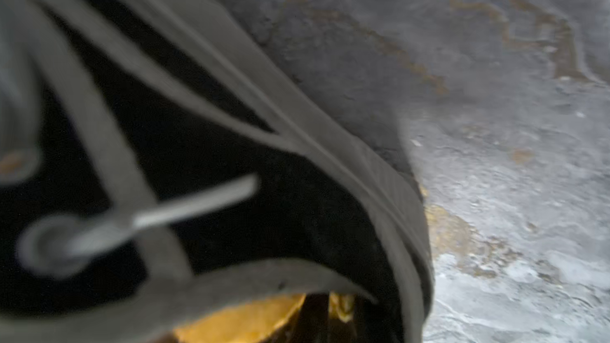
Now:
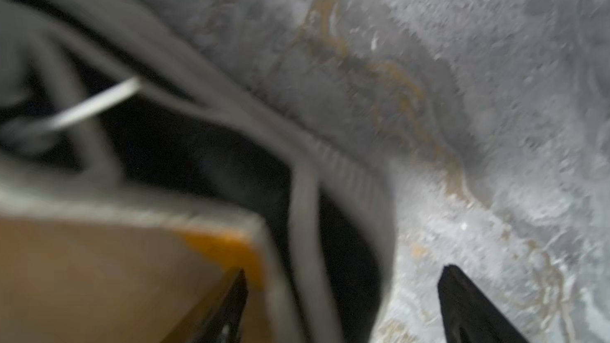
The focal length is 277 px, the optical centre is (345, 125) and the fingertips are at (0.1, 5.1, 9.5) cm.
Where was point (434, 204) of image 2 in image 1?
[539, 93]
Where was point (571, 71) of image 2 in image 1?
out of view
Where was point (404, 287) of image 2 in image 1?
[505, 200]
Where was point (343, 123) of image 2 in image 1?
[409, 10]
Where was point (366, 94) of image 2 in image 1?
out of view
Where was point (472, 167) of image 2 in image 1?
[592, 33]
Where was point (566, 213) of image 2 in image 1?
out of view
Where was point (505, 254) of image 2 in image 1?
out of view
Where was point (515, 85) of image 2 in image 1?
out of view
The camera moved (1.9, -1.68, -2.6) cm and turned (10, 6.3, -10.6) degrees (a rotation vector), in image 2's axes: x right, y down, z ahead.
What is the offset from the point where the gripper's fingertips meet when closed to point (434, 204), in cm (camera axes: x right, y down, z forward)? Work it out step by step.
In image 1: (539, 93)
Lens distortion: small
Corrected for the turn = (539, 93) rotated by (-10, -6.3, 10.6) degrees = (496, 173)
Disparity in x = 496 - 434 = 62 px
Pixels from centre = 496 - 345 = 151 px
Depth = (focal length × move right - pixels from centre × move ahead) / disparity = (277 × 1.9 - 151 × (-2.6)) / 62 = (526.3 - (-392.6)) / 62 = 918.9 / 62 = 14.8 cm
Right of the camera ≈ 4.8 cm
Down from the camera ≈ 3.9 cm
Offset = (right, down, depth) - fingertips = (4.8, 3.9, 14.8) - (0.1, 5.1, 9.5) = (4.7, -1.2, 5.3) cm
Between the fingers? no
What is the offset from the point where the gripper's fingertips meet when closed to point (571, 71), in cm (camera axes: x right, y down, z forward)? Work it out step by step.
In image 1: out of view, so can't triangulate
Depth by eye ≈ 13.7 cm
Right of the camera ≈ 11.2 cm
Down from the camera ≈ -2.5 cm
Offset = (right, down, depth) - fingertips = (11.2, -2.5, 13.7) - (0.1, 5.1, 9.5) = (11.1, -7.6, 4.2) cm
Between the fingers? no
